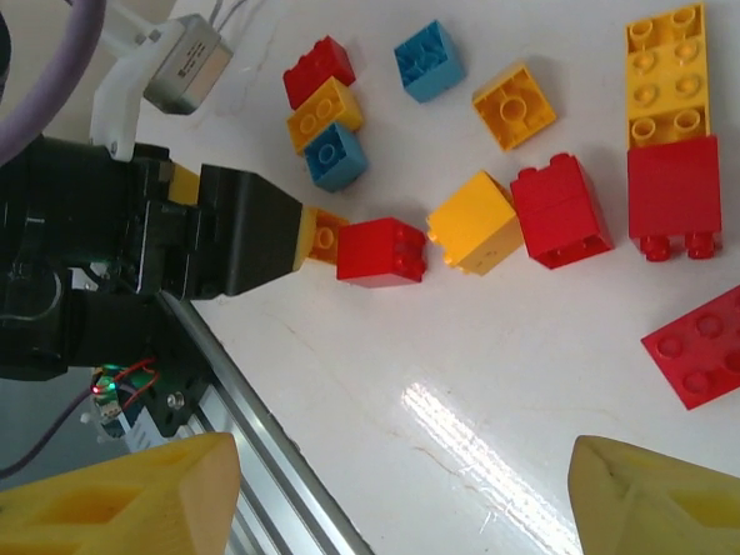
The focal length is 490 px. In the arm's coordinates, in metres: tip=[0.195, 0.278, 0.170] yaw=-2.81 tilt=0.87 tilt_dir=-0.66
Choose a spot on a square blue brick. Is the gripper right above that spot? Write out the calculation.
Square blue brick: at (429, 63)
Spot straight below the gripper: (591, 423)
Error right in the picture ≈ -0.074 m
Error up in the picture ≈ 0.209 m
Picture right, in the arm's axes = (cos(yaw), sin(yaw)) = (cos(-2.81), sin(-2.81)) = (-0.946, -0.326)
Picture up, in the arm's axes = (-sin(yaw), cos(yaw)) = (0.326, -0.946)
Move = error right × picture right + error up × picture up = -0.074 × (-0.946, -0.326) + 0.209 × (0.326, -0.946) = (0.138, -0.174) m
Target = tip + move = (0.195, 0.278) + (0.138, -0.174) = (0.333, 0.104) m
Length of the move = √(0.138² + (-0.174)²) = 0.222 m
Lined up (within 0.02 m)? 0.222 ≥ 0.02, so no
